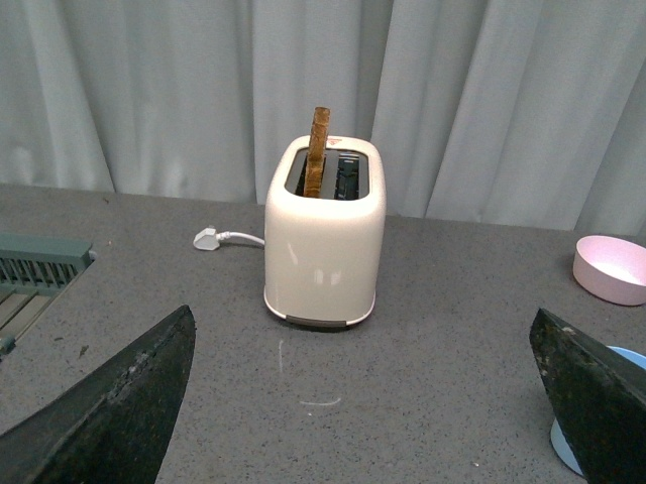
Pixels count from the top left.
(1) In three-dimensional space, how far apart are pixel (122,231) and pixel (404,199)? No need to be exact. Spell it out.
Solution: forty-seven centimetres
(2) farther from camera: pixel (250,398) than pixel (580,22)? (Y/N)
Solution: N
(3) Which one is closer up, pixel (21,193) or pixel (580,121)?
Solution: pixel (580,121)
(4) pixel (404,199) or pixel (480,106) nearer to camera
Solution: pixel (480,106)
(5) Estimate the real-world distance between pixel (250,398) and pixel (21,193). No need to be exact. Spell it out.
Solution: sixty-four centimetres
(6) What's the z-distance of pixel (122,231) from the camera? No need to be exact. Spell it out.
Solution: sixty-four centimetres
